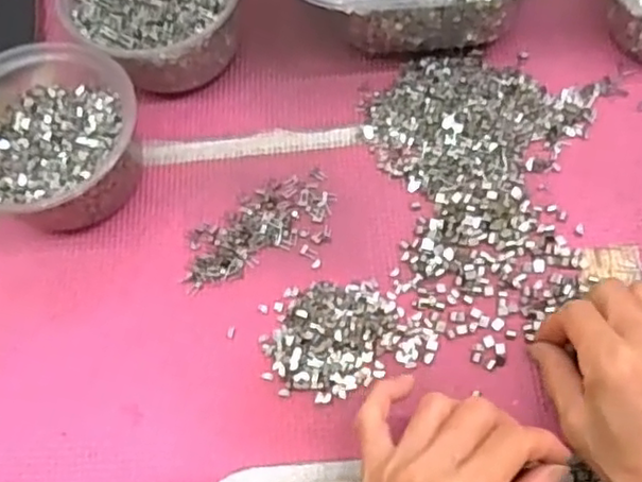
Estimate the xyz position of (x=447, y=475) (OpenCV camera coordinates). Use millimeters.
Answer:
(55, 102, 287)

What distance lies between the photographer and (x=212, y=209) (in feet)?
1.49

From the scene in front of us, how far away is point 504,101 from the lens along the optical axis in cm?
45.3

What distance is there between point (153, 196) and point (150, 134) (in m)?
0.05

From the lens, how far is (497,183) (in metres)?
0.43

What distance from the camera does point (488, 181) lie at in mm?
427

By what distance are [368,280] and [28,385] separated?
20.4 centimetres

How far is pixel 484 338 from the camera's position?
38.2 cm

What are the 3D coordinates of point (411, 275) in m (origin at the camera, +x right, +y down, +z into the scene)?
(0.055, 0.022, 0.408)

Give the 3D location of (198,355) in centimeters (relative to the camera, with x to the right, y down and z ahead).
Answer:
(-6.8, 6.7, 40.7)

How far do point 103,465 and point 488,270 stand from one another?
24.3 centimetres

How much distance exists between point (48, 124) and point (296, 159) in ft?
0.51

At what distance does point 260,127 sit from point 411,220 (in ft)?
0.42

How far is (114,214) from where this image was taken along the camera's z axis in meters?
0.46

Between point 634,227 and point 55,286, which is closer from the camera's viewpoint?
point 634,227

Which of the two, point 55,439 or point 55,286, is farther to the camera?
point 55,286

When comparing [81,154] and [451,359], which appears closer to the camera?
[451,359]

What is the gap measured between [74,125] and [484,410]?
315 millimetres

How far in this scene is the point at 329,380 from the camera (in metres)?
0.39

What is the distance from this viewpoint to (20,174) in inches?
17.13

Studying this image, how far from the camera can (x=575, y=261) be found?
39.6cm
